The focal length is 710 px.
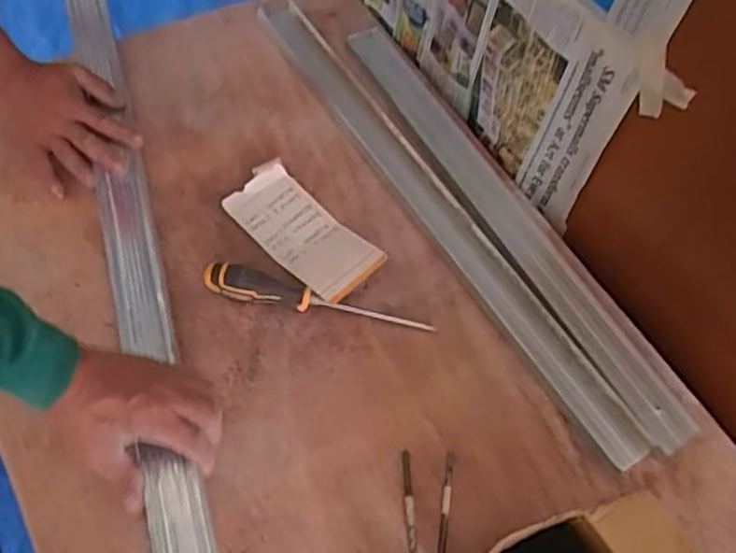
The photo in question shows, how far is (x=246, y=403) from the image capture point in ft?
2.168

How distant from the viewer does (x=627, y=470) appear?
2.161 feet

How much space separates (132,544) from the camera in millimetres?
592

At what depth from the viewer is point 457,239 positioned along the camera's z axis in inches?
29.82

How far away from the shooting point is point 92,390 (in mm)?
565

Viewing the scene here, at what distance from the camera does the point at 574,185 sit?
2.463 ft

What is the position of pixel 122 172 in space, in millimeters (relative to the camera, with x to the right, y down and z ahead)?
(-262, -111, 758)

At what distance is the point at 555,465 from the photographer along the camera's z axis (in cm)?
64.9

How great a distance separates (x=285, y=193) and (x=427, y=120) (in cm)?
20.6

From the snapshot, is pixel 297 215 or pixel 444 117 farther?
pixel 444 117

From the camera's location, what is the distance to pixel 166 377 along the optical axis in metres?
0.600

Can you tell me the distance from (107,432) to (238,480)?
0.410 feet

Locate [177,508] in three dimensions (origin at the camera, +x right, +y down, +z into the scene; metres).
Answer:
(-0.160, 0.196, 0.597)

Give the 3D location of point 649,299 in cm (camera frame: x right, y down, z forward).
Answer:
(29.9, 2.4, 75.2)

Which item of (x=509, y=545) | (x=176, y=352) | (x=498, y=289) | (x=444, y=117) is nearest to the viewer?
(x=509, y=545)

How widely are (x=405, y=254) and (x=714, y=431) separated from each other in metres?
0.348

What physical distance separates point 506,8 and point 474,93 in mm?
123

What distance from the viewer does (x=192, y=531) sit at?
591mm

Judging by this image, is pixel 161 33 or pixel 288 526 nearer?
pixel 288 526

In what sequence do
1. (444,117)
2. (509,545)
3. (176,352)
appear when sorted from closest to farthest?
(509,545)
(176,352)
(444,117)

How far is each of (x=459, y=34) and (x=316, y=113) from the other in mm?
193

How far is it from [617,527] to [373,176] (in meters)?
0.445
